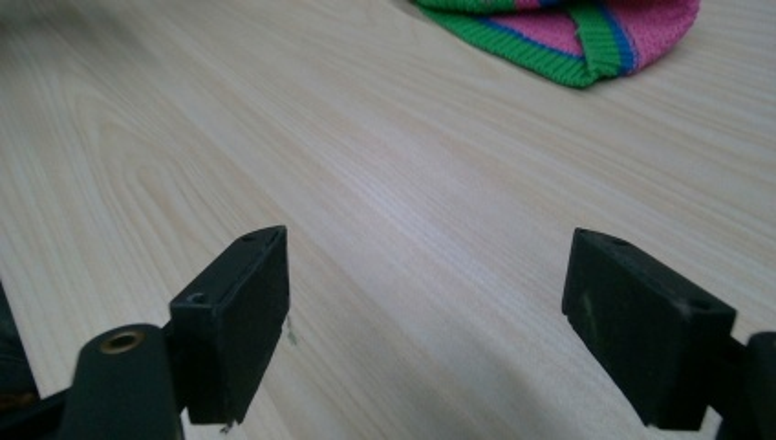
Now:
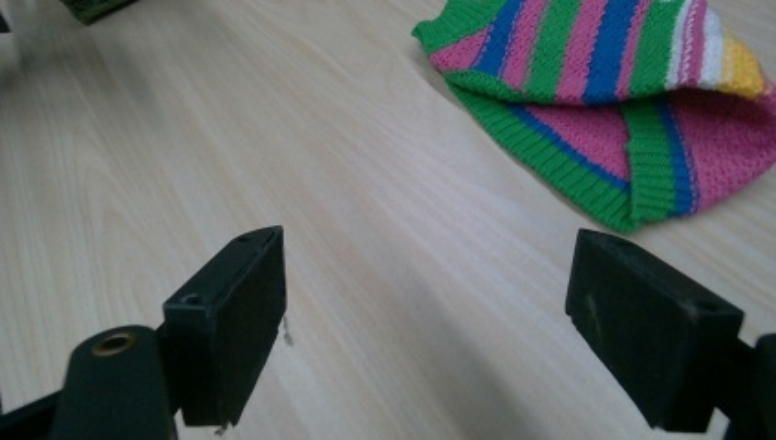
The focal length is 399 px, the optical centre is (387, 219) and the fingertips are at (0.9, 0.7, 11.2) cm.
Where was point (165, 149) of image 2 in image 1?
[158, 74]
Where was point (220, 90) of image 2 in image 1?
[210, 31]
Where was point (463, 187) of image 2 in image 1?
[445, 74]
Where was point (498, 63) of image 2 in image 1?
out of view
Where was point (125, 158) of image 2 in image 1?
[117, 84]
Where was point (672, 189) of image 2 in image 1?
[617, 53]
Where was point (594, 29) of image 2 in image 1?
out of view
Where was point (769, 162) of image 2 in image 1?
[686, 25]
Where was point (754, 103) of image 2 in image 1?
out of view
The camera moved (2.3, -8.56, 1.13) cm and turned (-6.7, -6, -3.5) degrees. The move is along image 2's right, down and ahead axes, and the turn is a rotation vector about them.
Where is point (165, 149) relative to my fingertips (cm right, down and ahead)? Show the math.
Same point in image 1: (158, 74)
Lens distortion: small
Without the rotation = (158, 74) rotated by (6.7, 6, 3.5) degrees = (211, 15)
Disparity in y = 15 - 149 = -134 px
Pixels from centre = 15 - 219 = -204 px
Depth = (focal length * move down - pixels from centre * move ahead) / disparity = (399 * (-8.56) - (-204) * 1.13) / (-134) = (-3415.44 - (-230.52)) / (-134) = -3184.92 / (-134) = 23.8 cm
Right of the camera = (x - centre x) * depth / focal length = (165 - 387) * 23.8 / 399 = -13.2 cm
Down from the camera = (y - centre y) * depth / focal length = (149 - 219) * 23.8 / 399 = -4.2 cm
From the fingertips = (right, down, depth) - fingertips = (-13.2, -4.2, 23.8) - (0.9, 0.7, 11.2) = (-14.1, -4.9, 12.6) cm
If I closed now, would that point be between the fingertips? no
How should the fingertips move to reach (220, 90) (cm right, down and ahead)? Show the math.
Same point in image 1: (210, 31)
Lens distortion: small
Without the rotation = (210, 31) rotated by (6.7, 6, 3.5) degrees = (262, -30)
Disparity in y = -30 - 90 = -120 px
Pixels from centre = -30 - 219 = -249 px
Depth = (focal length * move down - pixels from centre * move ahead) / disparity = (399 * (-8.56) - (-249) * 1.13) / (-120) = (-3415.44 - (-281.37)) / (-120) = -3134.07 / (-120) = 26.1 cm
Right of the camera = (x - centre x) * depth / focal length = (220 - 387) * 26.1 / 399 = -10.9 cm
Down from the camera = (y - centre y) * depth / focal length = (90 - 219) * 26.1 / 399 = -8.4 cm
From the fingertips = (right, down, depth) - fingertips = (-10.9, -8.4, 26.1) - (0.9, 0.7, 11.2) = (-11.8, -9.1, 14.9) cm
If I closed now, would that point be between the fingertips? no
